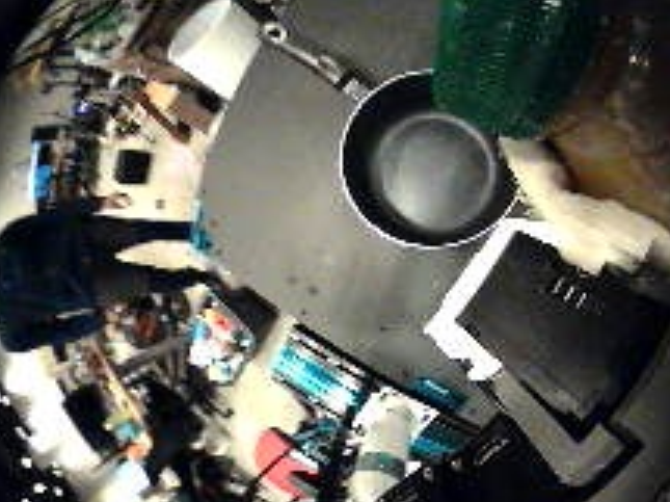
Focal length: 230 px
(1) How far apart are the spot at <322, 263> and the spot at <428, 110> in real space, point to point in metres? Roughly is fine.
Solution: ~0.27 meters.
(2) Is it the spot at <428, 110> or the spot at <266, 148> that's closer to the camera?
Solution: The spot at <428, 110>.
(3) Please identify which of the spot at <356, 484> and the spot at <294, 347> is nearest the camera.
Solution: The spot at <356, 484>.
(4) What's the camera depth reading for the spot at <359, 341> in metres? Roughly is fine.
Solution: ~0.36 meters.
